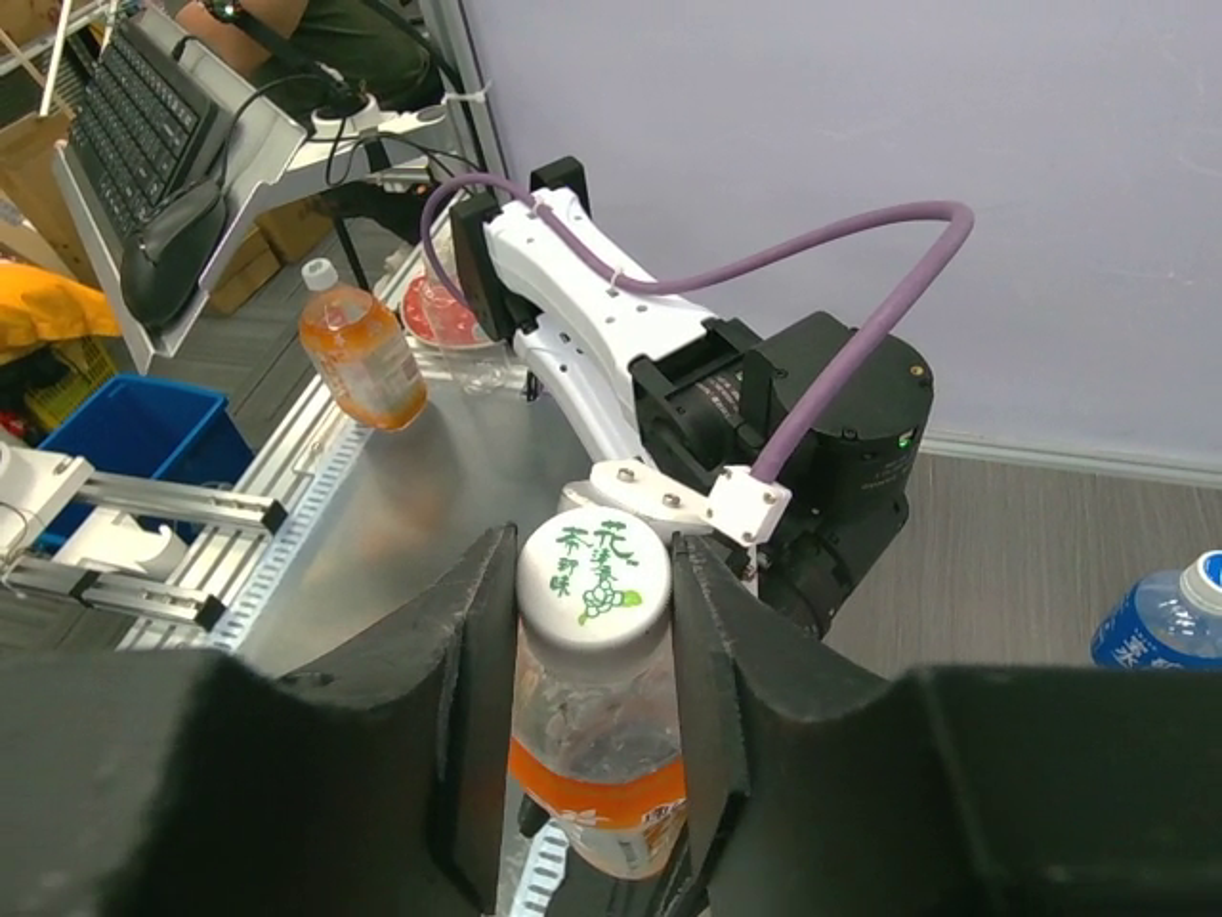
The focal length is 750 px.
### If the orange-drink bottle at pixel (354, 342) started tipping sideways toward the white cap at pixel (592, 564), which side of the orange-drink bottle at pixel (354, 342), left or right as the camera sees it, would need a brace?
right

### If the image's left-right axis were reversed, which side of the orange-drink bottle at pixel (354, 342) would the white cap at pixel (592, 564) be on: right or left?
left

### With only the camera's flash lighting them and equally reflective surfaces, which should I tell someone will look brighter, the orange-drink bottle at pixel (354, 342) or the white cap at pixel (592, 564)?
the white cap

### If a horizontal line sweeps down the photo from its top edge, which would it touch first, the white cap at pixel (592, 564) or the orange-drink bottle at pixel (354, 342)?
the orange-drink bottle

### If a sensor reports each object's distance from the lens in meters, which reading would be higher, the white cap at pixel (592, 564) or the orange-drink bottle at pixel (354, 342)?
the orange-drink bottle

